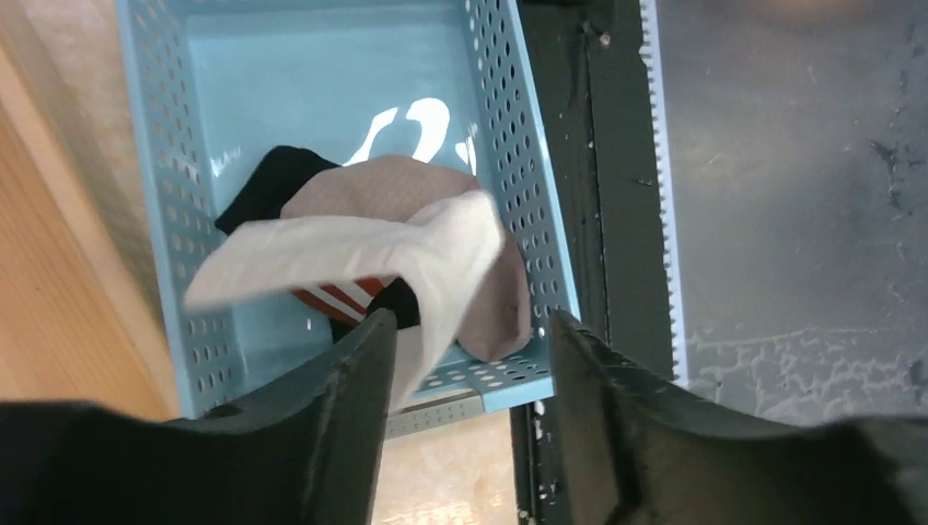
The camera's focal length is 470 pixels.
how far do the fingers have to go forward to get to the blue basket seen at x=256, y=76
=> Roughly 22.4 centimeters.
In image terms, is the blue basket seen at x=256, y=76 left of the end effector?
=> Yes.
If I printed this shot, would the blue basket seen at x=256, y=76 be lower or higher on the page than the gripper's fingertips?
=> Higher.
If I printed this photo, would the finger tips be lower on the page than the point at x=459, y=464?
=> No.
